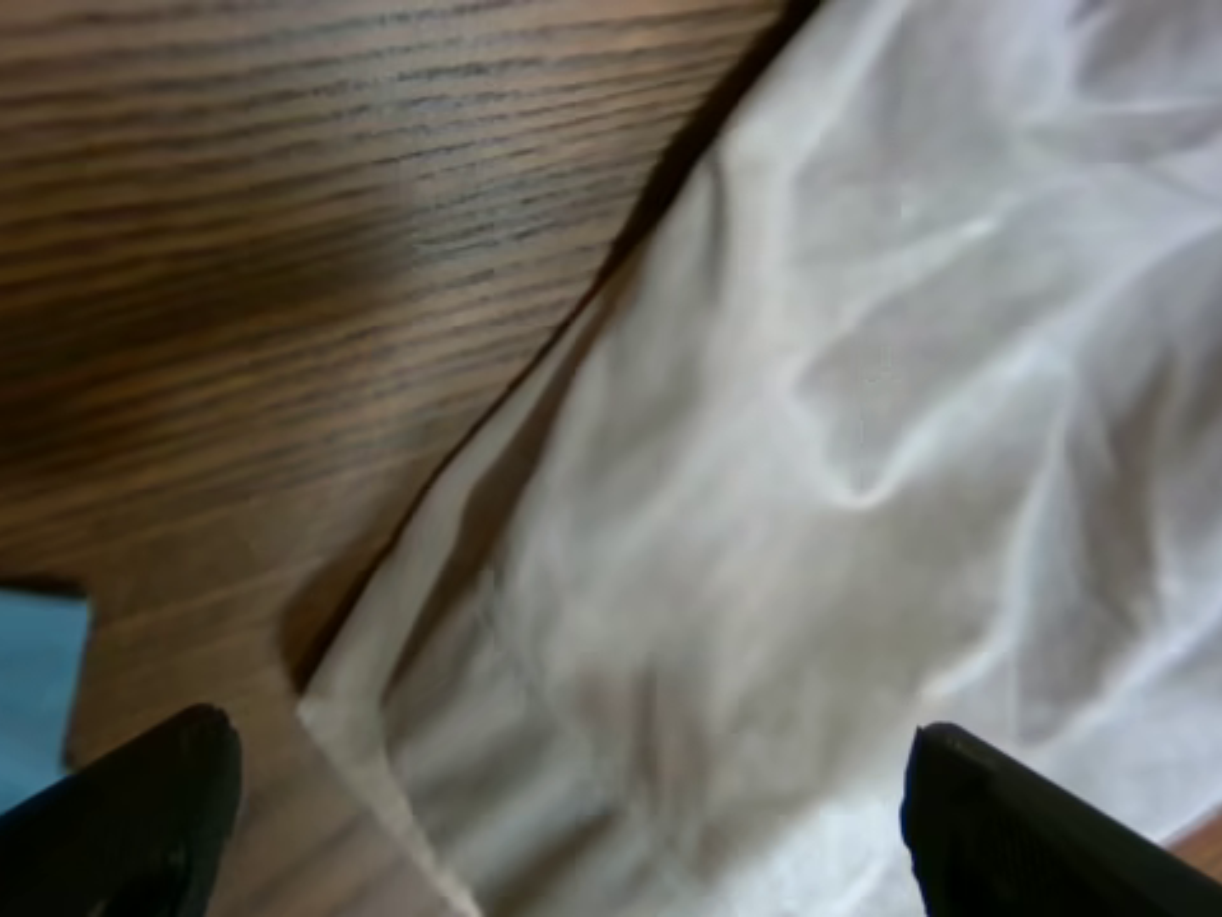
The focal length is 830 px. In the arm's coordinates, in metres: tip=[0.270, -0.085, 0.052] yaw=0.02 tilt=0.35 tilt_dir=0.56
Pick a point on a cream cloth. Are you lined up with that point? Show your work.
Cream cloth: at (935, 457)
Spot straight below the gripper: (478, 566)
Offset right in the picture ≈ 0.096 m
Offset up in the picture ≈ 0.013 m
Picture right, in the arm's axes = (cos(yaw), sin(yaw)) = (cos(0.02), sin(0.02)) = (1.000, 0.020)
Picture up, in the arm's axes = (-sin(yaw), cos(yaw)) = (-0.020, 1.000)
Move = offset right * picture right + offset up * picture up = 0.096 * (1.000, 0.020) + 0.013 * (-0.020, 1.000) = (0.096, 0.015) m
New position = tip + move = (0.270, -0.085) + (0.096, 0.015) = (0.366, -0.070) m
Length of the move = sqrt(0.096^2 + 0.015^2) = 0.097 m
Lined up (within 0.02 m)? 0.097 >= 0.02, so no
